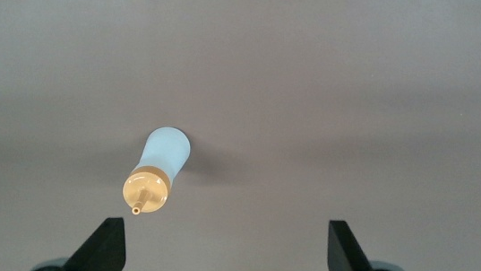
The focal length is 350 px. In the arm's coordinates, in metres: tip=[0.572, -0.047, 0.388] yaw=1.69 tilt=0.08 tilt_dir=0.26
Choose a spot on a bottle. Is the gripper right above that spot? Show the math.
Bottle: at (167, 148)
Spot straight below the gripper: (240, 91)
Gap right in the image ≈ -0.104 m
Gap up in the image ≈ -0.069 m
Image right, in the arm's axes = (cos(yaw), sin(yaw)) = (cos(1.69), sin(1.69)) = (-0.119, 0.993)
Image up, in the arm's axes = (-sin(yaw), cos(yaw)) = (-0.993, -0.119)
Move = gap right × image right + gap up × image up = -0.104 × (-0.119, 0.993) + (-0.069) × (-0.993, -0.119) = (0.081, -0.095) m
Goal = tip + move = (0.572, -0.047) + (0.081, -0.095) = (0.653, -0.142) m
Distance to move = √(0.081² + (-0.095)²) = 0.125 m
Lined up (within 0.02 m)? 0.125 ≥ 0.02, so no
